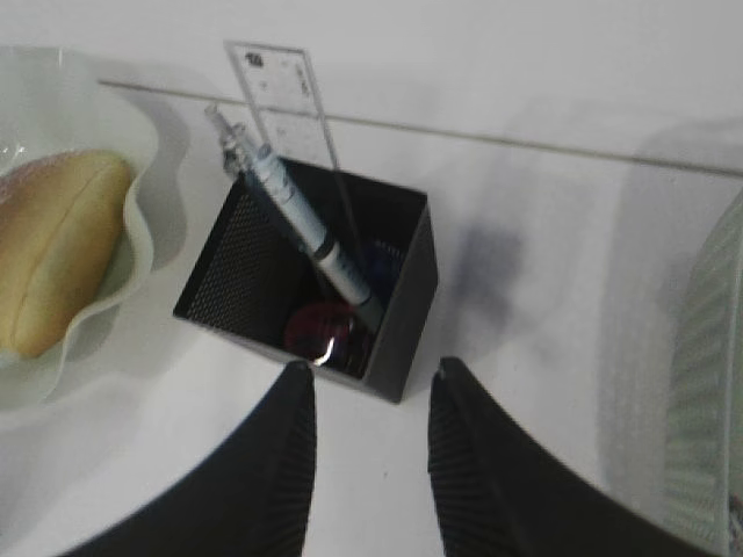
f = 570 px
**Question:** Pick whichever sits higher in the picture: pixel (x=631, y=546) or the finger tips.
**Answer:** The finger tips are higher in the picture.

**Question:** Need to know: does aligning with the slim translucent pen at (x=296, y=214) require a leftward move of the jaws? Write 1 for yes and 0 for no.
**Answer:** 1

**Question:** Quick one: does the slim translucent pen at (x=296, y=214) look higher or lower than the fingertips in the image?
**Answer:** In the image, the slim translucent pen at (x=296, y=214) appears higher than the fingertips.

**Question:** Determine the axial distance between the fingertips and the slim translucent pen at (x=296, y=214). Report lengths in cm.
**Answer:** Looks like 9.8 cm.

